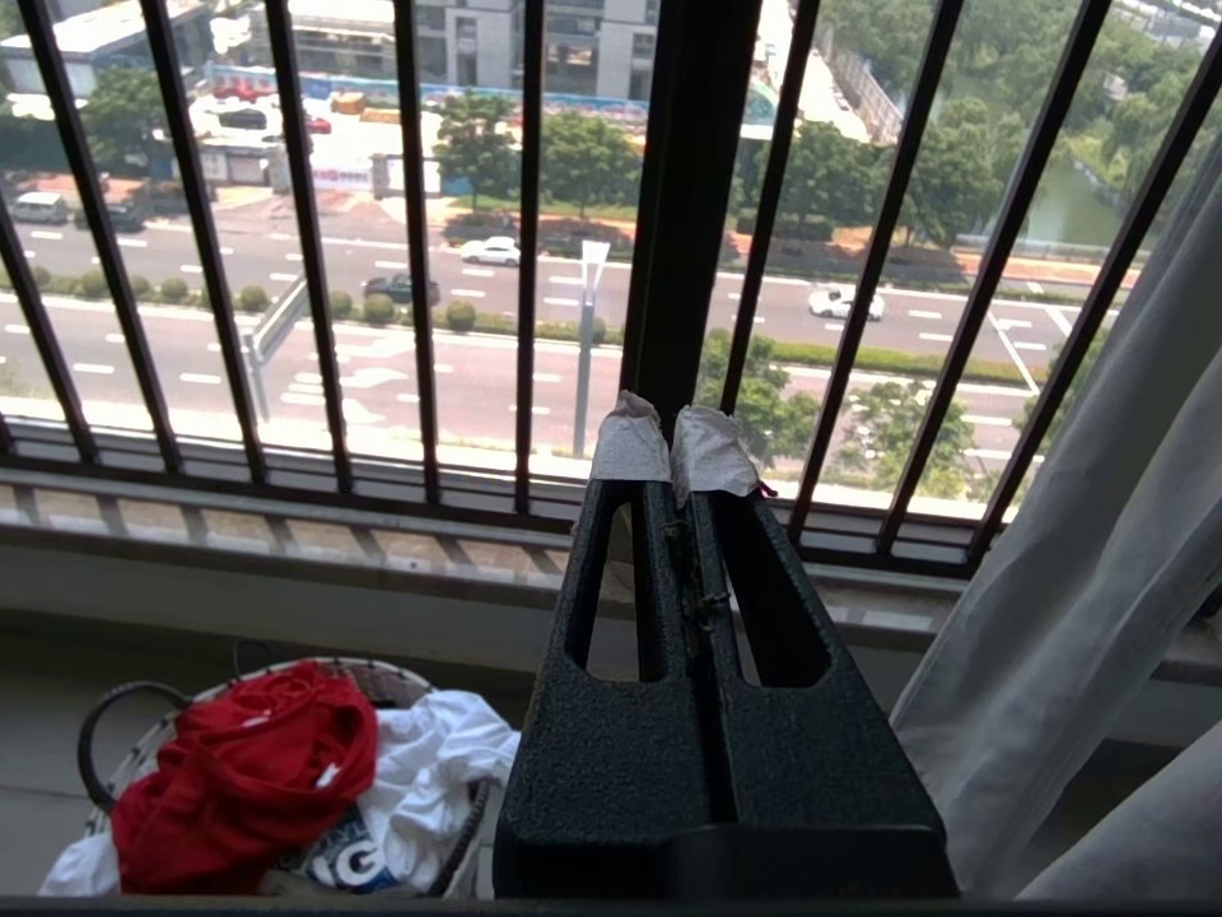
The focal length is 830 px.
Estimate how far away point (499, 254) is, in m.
0.966
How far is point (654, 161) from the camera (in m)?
0.867
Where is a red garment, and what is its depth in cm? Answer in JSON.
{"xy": [228, 806], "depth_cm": 72.3}
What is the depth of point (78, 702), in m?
1.247
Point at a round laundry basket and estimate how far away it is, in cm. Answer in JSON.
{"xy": [392, 685], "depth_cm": 94.1}
